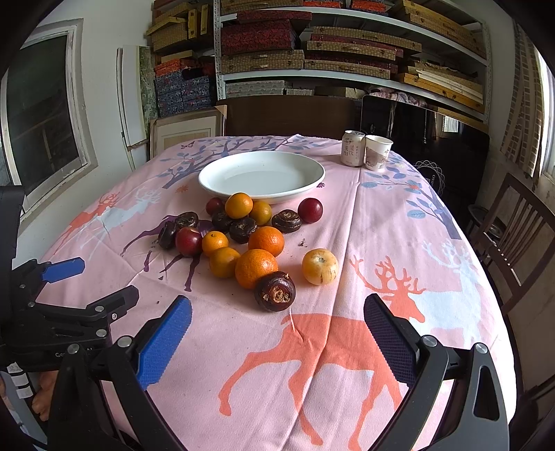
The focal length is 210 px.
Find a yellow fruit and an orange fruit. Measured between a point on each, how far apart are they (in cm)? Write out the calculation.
Yellow fruit: pixel (222, 262), depth: about 23.5 cm
Orange fruit: pixel (255, 263), depth: about 21.7 cm
Gap across the image: about 4.0 cm
Depth gap = 23.5 - 21.7 = 1.8 cm
Total distance = sqrt(gap across the image^2 + depth gap^2) = sqrt(4.0^2 + 1.8^2) = 4.4 cm
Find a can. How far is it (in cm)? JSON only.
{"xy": [353, 146], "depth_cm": 49.0}
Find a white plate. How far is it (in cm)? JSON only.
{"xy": [270, 176], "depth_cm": 46.1}
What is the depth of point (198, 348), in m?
0.175
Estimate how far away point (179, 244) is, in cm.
26.3
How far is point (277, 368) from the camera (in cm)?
16.2
